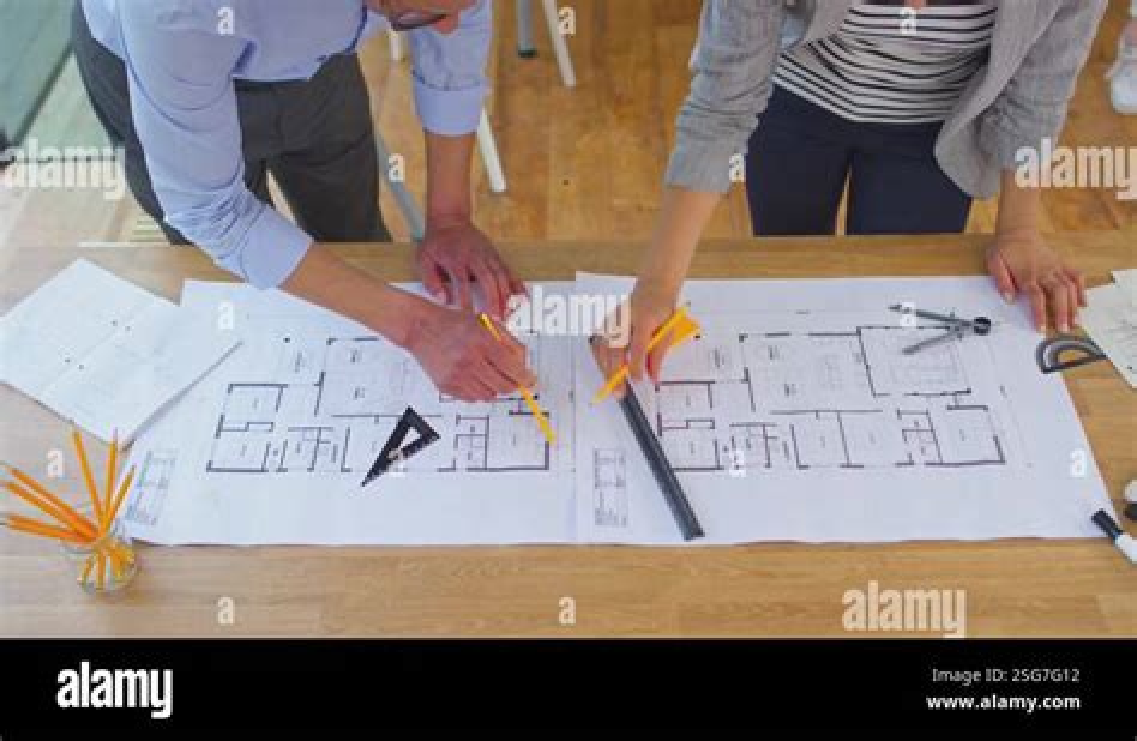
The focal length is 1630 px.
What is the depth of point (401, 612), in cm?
177.6
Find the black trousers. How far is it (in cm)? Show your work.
Position in the image: (838, 161)
Endpoints: (747, 157), (970, 197)
Apparent span = √((970 − 747)² + (197 − 157)²) = 227 px
Physical span ≈ 30.9 cm
Distance = focal length × physical span / apparent span = 1630 × 30.9 / 227 = 221.9 cm
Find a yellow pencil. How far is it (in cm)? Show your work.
Position in the image: (526, 392)
Endpoints: (483, 315), (552, 444)
Apparent span = √((552 − 483)² + (444 − 315)²) = 146 px
Physical span ≈ 17.4 cm
Distance = focal length × physical span / apparent span = 1630 × 17.4 / 146 = 194.3 cm
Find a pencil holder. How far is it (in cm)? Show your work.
Position in the image: (104, 559)
Endpoints: (89, 507), (104, 593)
Apparent span = √((104 − 89)² + (593 − 507)²) = 87 px
Physical span ≈ 9.7 cm
Distance = focal length × physical span / apparent span = 1630 × 9.7 / 87 = 181.7 cm
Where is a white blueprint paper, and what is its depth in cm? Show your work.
Position in the image: (840, 420)
Endpoints: (581, 420), (1080, 425)
Apparent span = √((1080 − 581)² + (425 − 420)²) = 499 px
Physical span ≈ 58.3 cm
Distance = focal length × physical span / apparent span = 1630 × 58.3 / 499 = 190.4 cm
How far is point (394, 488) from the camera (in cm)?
187.0
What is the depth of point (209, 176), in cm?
186.7
